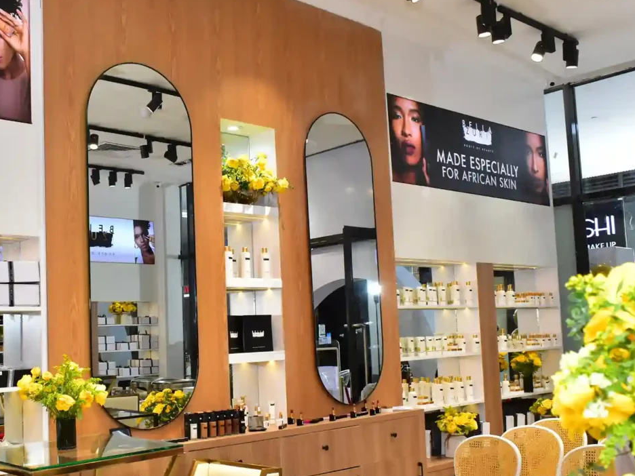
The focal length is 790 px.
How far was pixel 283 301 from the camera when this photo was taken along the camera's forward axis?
206 inches

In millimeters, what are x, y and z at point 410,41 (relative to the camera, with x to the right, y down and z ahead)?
(754, -1618, 6677)

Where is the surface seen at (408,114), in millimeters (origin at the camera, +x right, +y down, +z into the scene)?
(729, -990, 6522)

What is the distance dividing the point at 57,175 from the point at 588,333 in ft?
11.3

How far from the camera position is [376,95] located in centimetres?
622

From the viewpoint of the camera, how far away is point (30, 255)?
404cm

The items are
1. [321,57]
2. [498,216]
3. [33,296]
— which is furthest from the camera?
[498,216]

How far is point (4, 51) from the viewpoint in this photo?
159 inches

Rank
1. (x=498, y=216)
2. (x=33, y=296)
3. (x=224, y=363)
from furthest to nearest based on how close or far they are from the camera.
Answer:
(x=498, y=216), (x=224, y=363), (x=33, y=296)

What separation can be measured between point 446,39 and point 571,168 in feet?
6.98

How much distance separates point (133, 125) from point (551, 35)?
4114mm

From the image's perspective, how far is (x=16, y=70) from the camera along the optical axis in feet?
13.3

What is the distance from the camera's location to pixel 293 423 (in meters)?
4.99

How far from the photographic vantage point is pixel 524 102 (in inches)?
315

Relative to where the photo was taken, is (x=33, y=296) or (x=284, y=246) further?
(x=284, y=246)

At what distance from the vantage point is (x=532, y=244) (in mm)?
7730

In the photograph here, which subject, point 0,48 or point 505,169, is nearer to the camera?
point 0,48

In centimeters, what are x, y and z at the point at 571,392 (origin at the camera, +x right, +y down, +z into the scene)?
(36, 22, 115)

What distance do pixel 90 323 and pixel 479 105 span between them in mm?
4481

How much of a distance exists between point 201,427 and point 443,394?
8.64ft

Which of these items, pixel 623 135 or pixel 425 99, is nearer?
pixel 425 99

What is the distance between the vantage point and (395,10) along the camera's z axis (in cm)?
647

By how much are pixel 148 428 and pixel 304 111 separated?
249 cm
